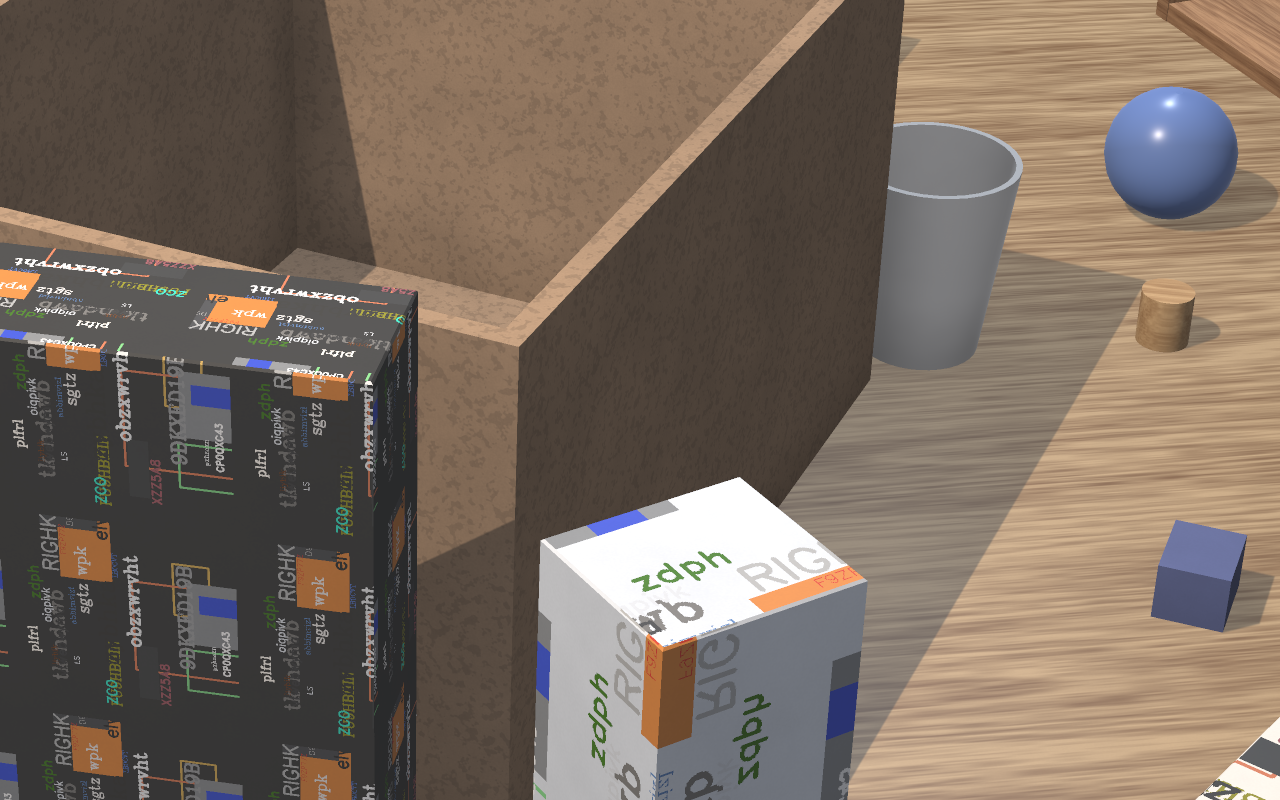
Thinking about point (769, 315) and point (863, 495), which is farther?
point (863, 495)

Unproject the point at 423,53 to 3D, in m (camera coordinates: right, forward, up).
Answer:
(-0.099, 1.418, 0.159)

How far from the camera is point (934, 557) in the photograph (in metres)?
1.290

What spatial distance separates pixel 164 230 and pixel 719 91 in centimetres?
25.3

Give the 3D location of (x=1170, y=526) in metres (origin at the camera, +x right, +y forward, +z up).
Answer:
(0.227, 1.318, -0.054)

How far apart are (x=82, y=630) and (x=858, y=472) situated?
1.549ft

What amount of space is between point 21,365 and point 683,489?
0.339m

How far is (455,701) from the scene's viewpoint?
3.490 ft

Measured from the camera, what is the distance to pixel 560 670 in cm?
89.4

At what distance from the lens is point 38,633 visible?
963mm

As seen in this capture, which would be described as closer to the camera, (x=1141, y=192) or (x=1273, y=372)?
(x=1273, y=372)

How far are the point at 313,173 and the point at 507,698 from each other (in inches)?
19.00

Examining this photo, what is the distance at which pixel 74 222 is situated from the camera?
4.233ft

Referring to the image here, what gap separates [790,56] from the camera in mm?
1187

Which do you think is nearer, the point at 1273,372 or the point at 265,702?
the point at 265,702

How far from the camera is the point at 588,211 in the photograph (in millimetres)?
1423

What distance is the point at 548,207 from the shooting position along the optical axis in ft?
4.694
